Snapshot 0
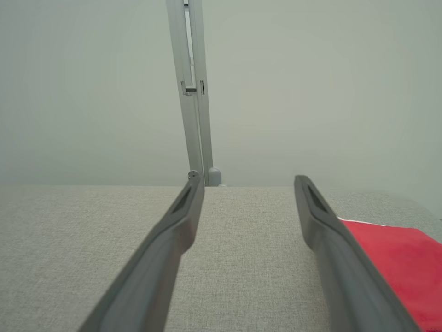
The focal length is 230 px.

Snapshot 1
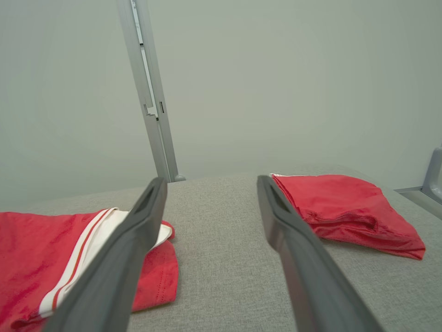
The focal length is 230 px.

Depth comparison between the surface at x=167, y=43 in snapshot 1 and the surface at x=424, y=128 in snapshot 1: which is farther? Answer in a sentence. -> The surface at x=424, y=128 in snapshot 1 is further.
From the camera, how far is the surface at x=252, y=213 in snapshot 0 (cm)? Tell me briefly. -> 32.8cm from the camera.
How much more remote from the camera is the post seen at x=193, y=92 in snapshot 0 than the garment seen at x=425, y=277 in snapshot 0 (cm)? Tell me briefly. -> 36.6cm behind.
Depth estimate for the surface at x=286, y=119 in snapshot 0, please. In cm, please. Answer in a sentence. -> The depth is 56.5cm.
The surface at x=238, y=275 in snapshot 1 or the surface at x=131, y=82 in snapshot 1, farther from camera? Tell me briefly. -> The surface at x=131, y=82 in snapshot 1, I'd say.
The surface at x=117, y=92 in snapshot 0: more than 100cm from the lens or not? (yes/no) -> no
